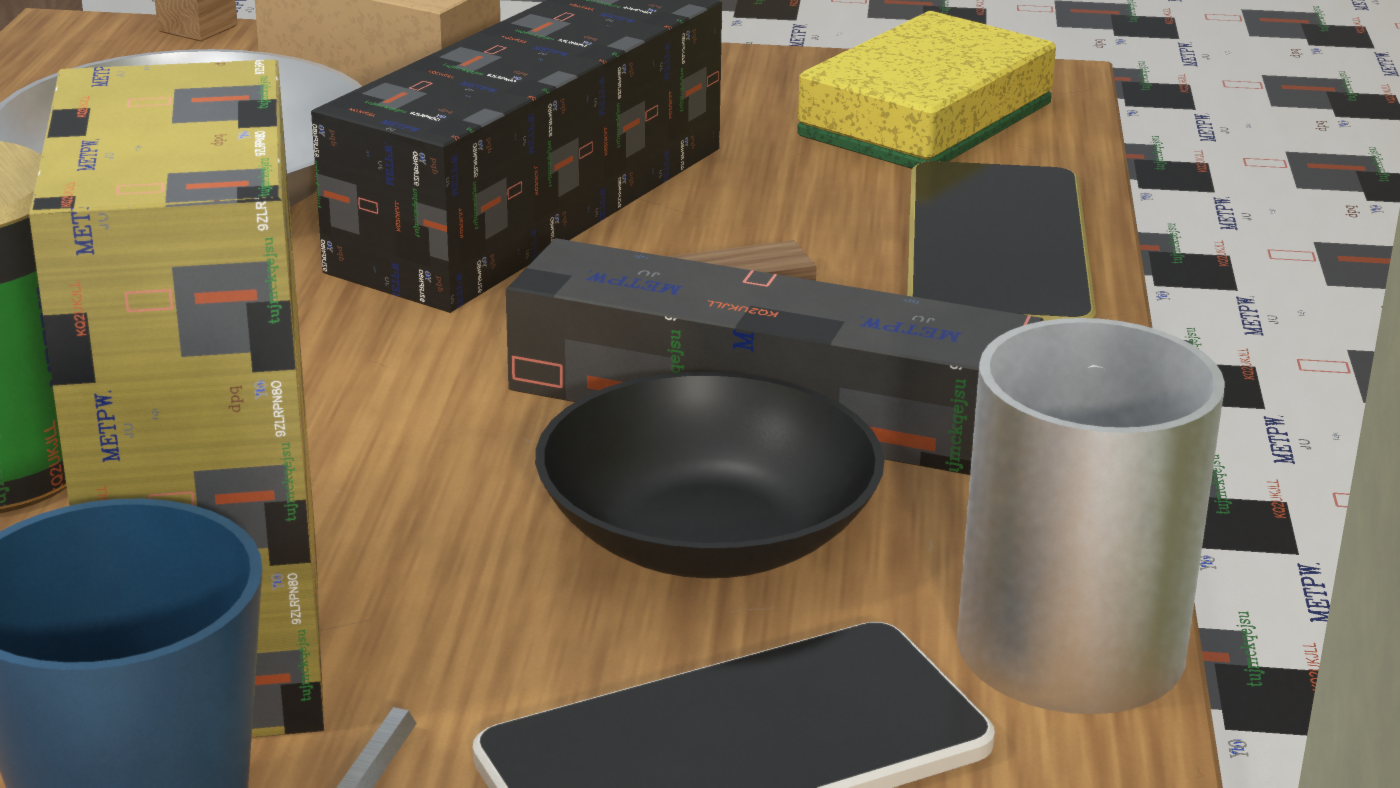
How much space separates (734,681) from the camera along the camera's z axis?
68.6cm

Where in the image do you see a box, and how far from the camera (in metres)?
[755, 330], 0.813 metres

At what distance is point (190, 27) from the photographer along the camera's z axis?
46.53 inches

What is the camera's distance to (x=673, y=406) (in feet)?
2.65

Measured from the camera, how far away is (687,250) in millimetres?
971

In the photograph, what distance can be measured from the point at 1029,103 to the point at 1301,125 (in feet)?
5.92

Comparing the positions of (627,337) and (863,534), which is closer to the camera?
(863,534)

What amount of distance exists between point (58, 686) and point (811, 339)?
1.091 ft

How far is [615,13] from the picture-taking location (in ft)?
3.33

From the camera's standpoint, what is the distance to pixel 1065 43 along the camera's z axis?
120.18 inches

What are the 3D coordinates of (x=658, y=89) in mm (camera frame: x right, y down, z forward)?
(-18, -133, 1006)

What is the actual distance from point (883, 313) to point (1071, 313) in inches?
4.48

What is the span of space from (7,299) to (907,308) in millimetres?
311

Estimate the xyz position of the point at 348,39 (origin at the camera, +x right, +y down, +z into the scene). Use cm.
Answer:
(-16.5, -16.6, 107.8)

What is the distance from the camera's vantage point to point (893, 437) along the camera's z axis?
813 mm

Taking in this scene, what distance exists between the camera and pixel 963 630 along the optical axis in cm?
70.9

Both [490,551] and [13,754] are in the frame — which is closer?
[13,754]

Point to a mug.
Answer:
(1086, 512)

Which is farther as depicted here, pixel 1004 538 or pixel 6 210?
pixel 6 210
